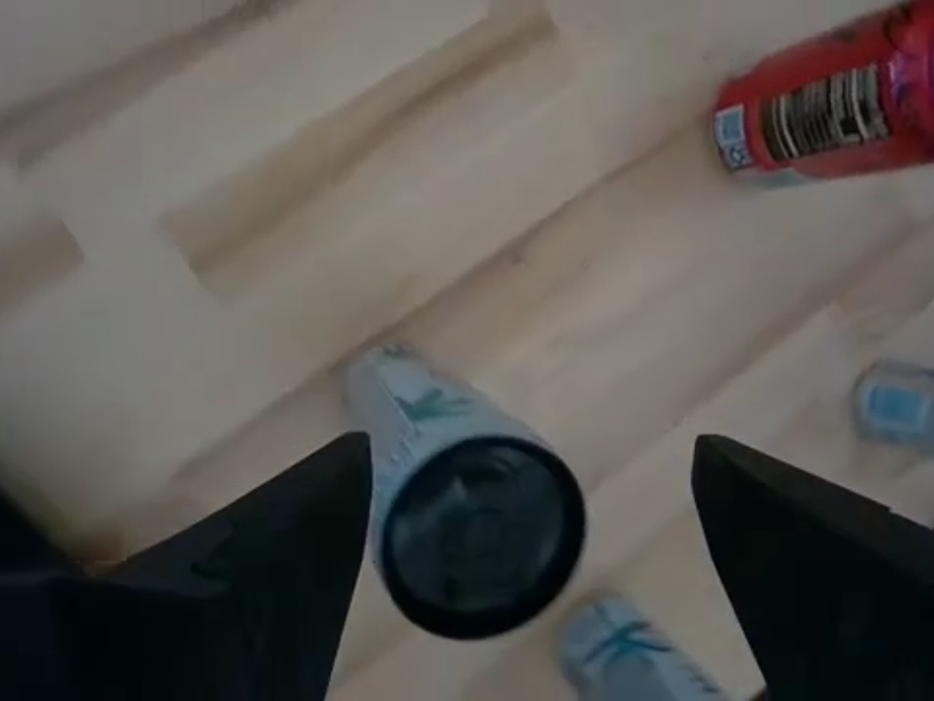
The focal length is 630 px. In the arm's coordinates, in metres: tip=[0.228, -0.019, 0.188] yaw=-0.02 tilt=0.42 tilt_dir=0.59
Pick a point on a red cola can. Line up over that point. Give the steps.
Red cola can: at (919, 80)
Going straight down, the gripper lands at: (458, 411)
Offset right in the image ≈ 0.180 m
Offset up in the image ≈ 0.105 m
Image right, in the arm's axes = (cos(yaw), sin(yaw)) = (cos(-0.02), sin(-0.02)) = (1.000, -0.020)
Image up, in the arm's axes = (-sin(yaw), cos(yaw)) = (0.020, 1.000)
Move = offset right × image right + offset up × image up = 0.180 × (1.000, -0.020) + 0.105 × (0.020, 1.000) = (0.182, 0.101) m
Target = tip + move = (0.228, -0.019) + (0.182, 0.101) = (0.410, 0.082) m
Length of the move = √(0.182² + 0.101²) = 0.208 m
Lined up to begin with (within 0.02 m)? 0.208 ≥ 0.02, so no
